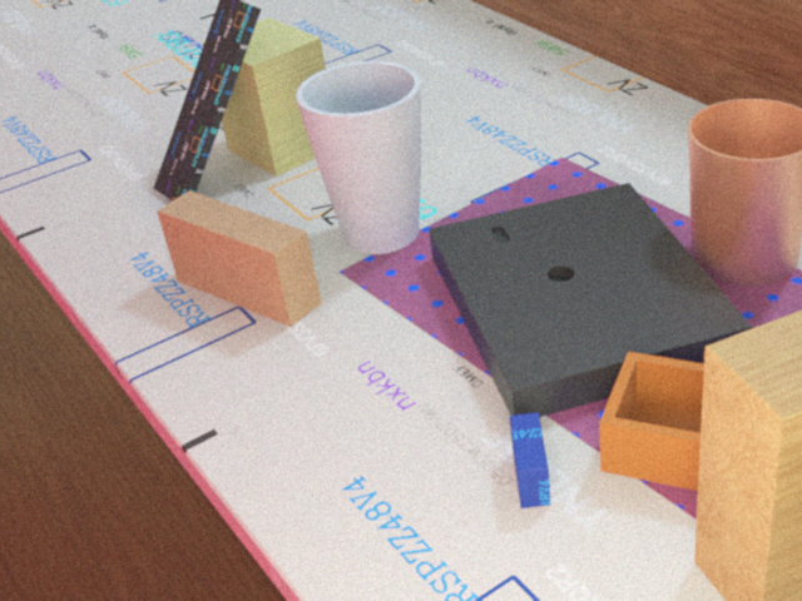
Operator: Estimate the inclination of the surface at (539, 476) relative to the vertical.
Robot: 2 deg
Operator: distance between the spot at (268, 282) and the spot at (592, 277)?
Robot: 0.244 meters
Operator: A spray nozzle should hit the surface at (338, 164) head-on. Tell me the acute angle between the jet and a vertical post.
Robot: 83 deg
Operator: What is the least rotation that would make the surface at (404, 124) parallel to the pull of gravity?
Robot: 5 deg
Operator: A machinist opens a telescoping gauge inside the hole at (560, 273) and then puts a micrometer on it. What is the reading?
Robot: 0.021 meters
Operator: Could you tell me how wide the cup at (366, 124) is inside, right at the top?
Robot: 0.089 meters
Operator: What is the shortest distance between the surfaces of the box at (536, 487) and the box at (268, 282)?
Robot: 0.225 meters
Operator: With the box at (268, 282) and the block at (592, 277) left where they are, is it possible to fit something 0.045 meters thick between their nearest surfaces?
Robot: yes
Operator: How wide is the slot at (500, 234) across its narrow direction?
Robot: 0.010 meters
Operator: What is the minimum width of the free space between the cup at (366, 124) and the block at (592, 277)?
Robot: 0.026 meters
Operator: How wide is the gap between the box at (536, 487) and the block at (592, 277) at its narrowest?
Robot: 0.025 meters
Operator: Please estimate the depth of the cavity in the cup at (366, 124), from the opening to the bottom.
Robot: 0.131 meters
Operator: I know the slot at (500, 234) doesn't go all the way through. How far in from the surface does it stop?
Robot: 0.005 meters
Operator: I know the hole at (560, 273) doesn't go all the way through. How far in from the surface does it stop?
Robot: 0.009 meters
